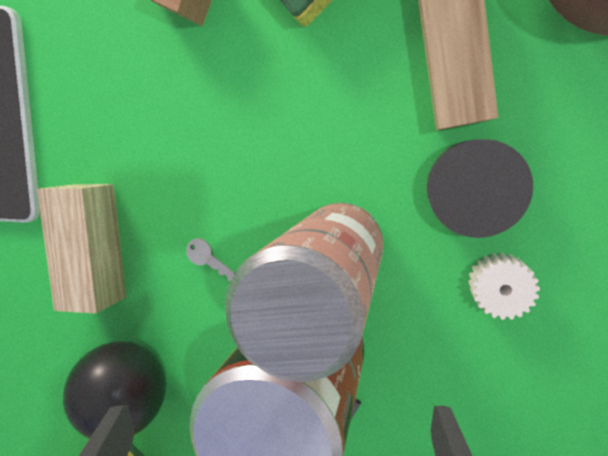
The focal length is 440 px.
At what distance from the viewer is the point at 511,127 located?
9.93 inches

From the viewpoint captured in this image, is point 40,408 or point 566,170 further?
point 40,408

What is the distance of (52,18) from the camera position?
30.6cm

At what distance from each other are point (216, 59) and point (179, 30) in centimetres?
3.1

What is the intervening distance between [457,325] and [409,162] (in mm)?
108

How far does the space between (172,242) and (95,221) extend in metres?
0.05

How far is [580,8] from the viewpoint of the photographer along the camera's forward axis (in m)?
0.22

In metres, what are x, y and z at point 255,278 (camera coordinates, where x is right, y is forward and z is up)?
(-0.018, 0.159, -0.018)

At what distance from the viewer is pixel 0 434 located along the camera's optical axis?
390 mm

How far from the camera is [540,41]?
24.1 centimetres

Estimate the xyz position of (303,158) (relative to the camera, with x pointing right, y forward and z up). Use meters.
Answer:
(0.000, 0.283, 0.045)

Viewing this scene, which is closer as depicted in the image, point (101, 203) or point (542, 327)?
point (542, 327)

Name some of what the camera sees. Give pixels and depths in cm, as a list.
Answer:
- can (307,294): 15.6 cm
- key (207,256): 30.8 cm
- gear (508,294): 25.1 cm
- cap (480,187): 24.1 cm
- ball (114,386): 28.0 cm
- block (458,62): 22.9 cm

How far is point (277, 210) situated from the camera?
293 mm

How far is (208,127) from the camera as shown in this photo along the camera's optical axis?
0.965 ft

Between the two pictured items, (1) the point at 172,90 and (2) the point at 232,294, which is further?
(1) the point at 172,90

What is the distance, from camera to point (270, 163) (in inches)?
11.37

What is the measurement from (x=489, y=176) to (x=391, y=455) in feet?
0.66
